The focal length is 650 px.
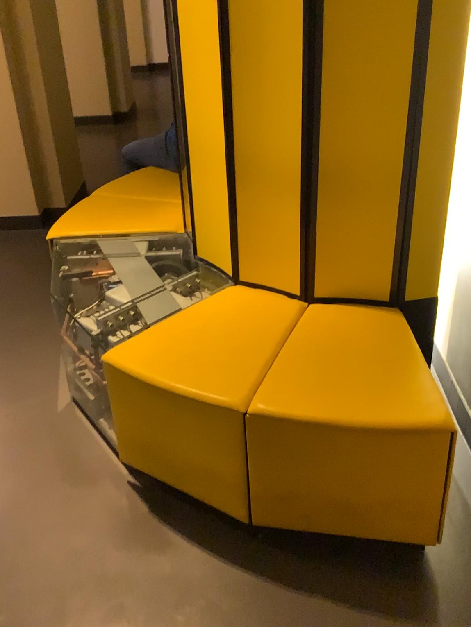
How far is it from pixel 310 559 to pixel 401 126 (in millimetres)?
1252

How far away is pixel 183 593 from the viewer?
5.86 feet

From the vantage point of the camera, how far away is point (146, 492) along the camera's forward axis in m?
2.11

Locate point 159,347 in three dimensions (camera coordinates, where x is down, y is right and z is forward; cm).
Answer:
(10, -23, 193)

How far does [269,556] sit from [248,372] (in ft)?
1.78

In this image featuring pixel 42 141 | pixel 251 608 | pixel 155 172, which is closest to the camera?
pixel 251 608

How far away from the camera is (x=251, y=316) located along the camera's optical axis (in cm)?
206

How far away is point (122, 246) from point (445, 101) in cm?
138

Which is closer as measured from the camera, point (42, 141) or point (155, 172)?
point (155, 172)

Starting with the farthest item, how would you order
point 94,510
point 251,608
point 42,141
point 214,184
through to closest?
point 42,141 → point 214,184 → point 94,510 → point 251,608

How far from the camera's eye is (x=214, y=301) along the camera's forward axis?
2.15m

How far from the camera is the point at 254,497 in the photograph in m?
1.84

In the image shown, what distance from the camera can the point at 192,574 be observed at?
184cm

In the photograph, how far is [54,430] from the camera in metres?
2.40

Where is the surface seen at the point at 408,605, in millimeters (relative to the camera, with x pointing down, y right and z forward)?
(765, 452, 1742)

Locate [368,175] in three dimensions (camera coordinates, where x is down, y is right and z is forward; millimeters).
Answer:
(-409, 392, 1929)

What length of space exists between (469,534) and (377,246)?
893mm

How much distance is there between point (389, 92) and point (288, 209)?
0.46m

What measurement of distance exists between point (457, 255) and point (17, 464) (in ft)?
5.55

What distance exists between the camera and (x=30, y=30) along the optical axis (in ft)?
12.0

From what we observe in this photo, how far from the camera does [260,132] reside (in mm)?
1971

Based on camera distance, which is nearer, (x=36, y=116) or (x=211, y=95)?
(x=211, y=95)

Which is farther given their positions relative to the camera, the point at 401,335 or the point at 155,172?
the point at 155,172
